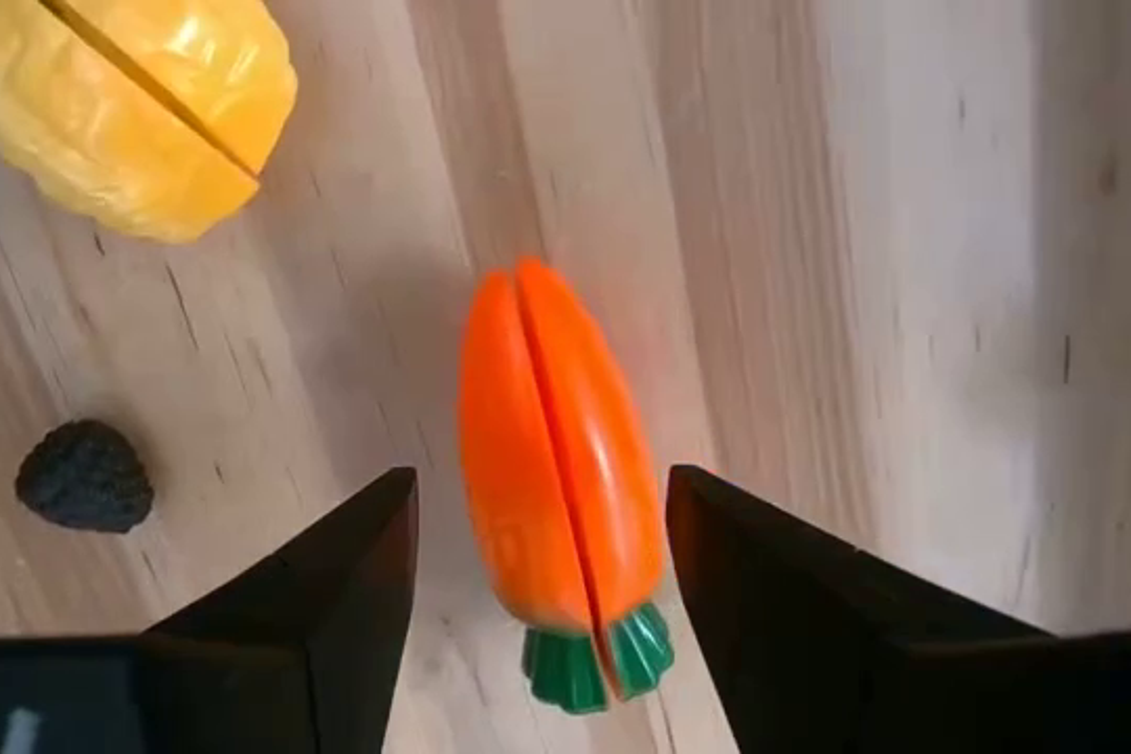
**Question:** Looking at the carrot seen at 560,486, how wide is it in cm?
**Answer:** 3.6cm wide.

**Question:** What's the span of the carrot seen at 560,486 along its longest direction in cm?
**Answer:** About 9.0cm, I think.

**Question:** Please tell me the depth of the lemon seen at 118,103 as seen from the camera. (in cm)
**Answer:** Looks like 9.5cm.

**Question:** Using depth, how far is the carrot seen at 560,486 from the lemon seen at 118,103 in cm?
**Answer:** Roughly 9.1cm.

